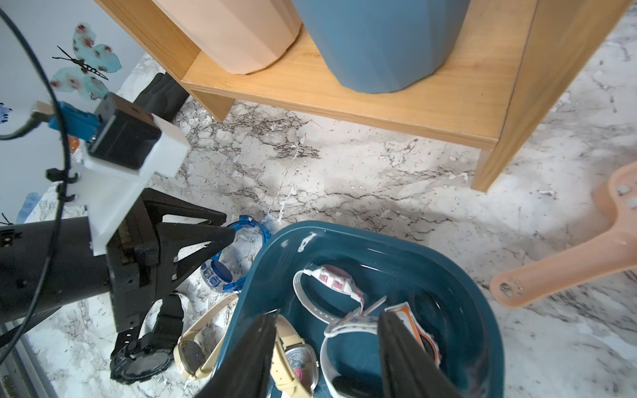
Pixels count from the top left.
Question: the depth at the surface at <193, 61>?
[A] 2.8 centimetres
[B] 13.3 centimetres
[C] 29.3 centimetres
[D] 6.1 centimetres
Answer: [C] 29.3 centimetres

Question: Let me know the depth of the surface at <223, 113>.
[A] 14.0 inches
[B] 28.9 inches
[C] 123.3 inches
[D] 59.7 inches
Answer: [A] 14.0 inches

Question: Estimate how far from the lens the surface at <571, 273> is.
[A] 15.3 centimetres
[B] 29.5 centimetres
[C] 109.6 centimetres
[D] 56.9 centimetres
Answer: [A] 15.3 centimetres

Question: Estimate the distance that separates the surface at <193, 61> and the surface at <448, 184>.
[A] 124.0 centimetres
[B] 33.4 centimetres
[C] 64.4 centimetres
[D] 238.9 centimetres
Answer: [B] 33.4 centimetres

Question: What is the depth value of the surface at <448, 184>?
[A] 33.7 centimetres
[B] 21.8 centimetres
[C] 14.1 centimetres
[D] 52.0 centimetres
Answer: [B] 21.8 centimetres

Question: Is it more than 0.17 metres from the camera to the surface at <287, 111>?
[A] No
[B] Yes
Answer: [B] Yes

